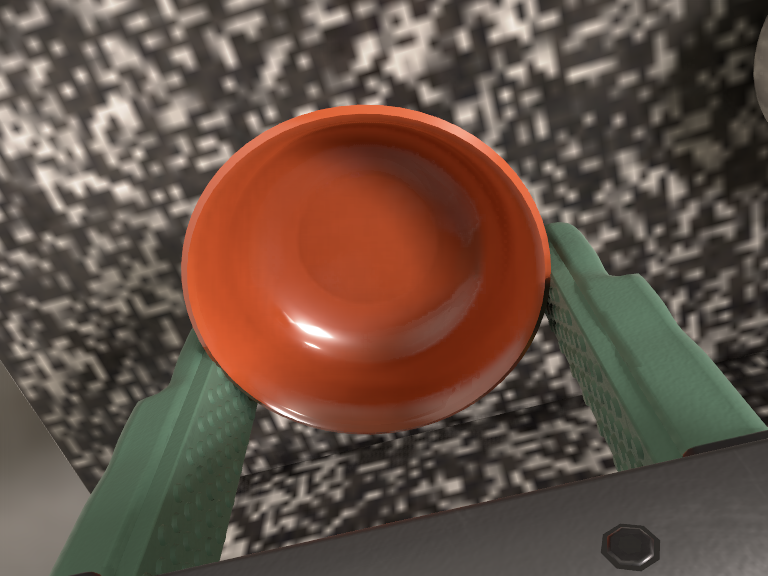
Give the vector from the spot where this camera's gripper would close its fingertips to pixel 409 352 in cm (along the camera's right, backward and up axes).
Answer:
(0.5, 0.0, -1.1)

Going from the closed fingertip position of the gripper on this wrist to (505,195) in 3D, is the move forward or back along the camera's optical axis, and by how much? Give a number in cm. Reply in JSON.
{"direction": "back", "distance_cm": 3.0}

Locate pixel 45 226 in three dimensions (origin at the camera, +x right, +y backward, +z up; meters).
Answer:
(-0.135, -0.263, 0.024)

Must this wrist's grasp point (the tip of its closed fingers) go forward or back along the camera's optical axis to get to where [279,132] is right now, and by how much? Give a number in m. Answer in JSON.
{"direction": "back", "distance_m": 0.042}

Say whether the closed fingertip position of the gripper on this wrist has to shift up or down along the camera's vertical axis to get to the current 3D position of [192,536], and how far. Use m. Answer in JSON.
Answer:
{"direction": "down", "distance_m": 0.035}

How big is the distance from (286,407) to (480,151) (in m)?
0.066

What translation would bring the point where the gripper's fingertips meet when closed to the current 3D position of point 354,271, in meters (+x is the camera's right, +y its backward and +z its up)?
(-0.008, 0.003, 0.008)

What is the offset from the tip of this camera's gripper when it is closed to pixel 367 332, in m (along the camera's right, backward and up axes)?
(-0.005, -0.002, -0.006)

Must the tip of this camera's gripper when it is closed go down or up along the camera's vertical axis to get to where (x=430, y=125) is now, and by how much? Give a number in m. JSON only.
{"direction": "up", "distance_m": 0.032}

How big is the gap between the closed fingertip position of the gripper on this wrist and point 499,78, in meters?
0.126

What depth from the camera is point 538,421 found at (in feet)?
0.977

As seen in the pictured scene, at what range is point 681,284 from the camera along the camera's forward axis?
28.1 cm

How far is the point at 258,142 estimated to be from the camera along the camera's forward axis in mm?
112

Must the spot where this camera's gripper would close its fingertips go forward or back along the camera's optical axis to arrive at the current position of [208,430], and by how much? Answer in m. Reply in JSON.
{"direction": "back", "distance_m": 0.031}

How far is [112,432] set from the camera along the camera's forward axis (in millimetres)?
311

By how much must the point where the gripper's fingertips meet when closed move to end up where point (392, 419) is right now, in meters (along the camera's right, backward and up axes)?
(0.001, 0.011, -0.024)

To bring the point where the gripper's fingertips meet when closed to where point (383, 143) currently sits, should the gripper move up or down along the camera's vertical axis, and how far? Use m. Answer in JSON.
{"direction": "up", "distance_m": 0.034}

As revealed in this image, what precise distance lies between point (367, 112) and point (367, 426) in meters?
0.067

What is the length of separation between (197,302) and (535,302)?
0.065 meters

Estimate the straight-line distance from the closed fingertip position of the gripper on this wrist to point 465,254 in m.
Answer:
0.022
